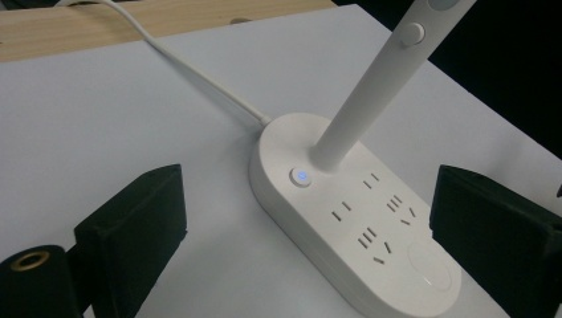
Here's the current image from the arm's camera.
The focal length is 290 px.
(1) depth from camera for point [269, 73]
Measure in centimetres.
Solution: 31.7
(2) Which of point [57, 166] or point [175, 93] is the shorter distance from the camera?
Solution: point [57, 166]
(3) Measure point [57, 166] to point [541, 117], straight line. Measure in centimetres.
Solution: 72.9
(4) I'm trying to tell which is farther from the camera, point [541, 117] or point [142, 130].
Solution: point [541, 117]
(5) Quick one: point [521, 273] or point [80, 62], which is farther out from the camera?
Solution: point [80, 62]
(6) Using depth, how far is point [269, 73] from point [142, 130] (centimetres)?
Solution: 15.3
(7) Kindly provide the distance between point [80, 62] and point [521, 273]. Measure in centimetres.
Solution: 30.0
